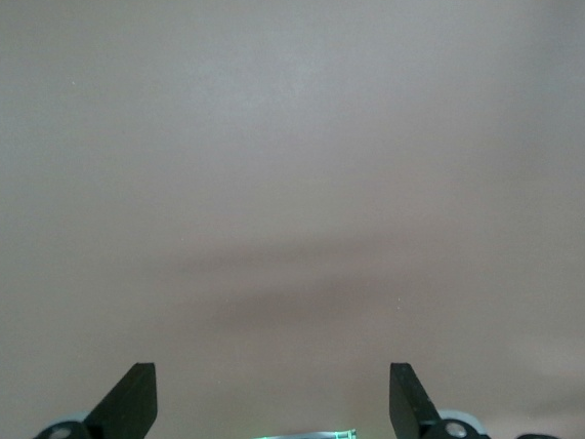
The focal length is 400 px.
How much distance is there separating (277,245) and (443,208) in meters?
0.28

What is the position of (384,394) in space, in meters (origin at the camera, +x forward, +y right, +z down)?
(0.710, 0.167, 0.315)

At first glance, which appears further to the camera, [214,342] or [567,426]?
[567,426]

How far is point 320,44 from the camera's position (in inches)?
23.49

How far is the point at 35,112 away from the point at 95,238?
0.21m

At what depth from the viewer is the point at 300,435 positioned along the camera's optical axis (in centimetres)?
72.3

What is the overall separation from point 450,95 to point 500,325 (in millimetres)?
406

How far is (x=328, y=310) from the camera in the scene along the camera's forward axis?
678 mm

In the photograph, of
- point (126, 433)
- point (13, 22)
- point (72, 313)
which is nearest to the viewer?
point (126, 433)

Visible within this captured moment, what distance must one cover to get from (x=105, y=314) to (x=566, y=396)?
840 millimetres

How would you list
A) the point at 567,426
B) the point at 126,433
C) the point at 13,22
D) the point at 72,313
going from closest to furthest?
1. the point at 126,433
2. the point at 13,22
3. the point at 72,313
4. the point at 567,426

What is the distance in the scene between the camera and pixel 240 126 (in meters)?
0.62

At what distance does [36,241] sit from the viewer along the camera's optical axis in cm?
64.5

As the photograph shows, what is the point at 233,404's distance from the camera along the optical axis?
2.322ft

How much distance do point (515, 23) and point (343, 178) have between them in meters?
0.35

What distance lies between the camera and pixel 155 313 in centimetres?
67.2

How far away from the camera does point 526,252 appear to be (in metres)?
0.67

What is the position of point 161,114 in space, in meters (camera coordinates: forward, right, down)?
(0.611, -0.201, -0.161)

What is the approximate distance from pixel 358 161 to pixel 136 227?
371 millimetres

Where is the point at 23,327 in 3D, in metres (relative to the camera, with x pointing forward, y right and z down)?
(0.672, -0.454, 0.182)

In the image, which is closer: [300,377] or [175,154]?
[175,154]

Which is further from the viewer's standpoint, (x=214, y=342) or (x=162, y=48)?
(x=214, y=342)

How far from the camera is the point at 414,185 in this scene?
640 mm
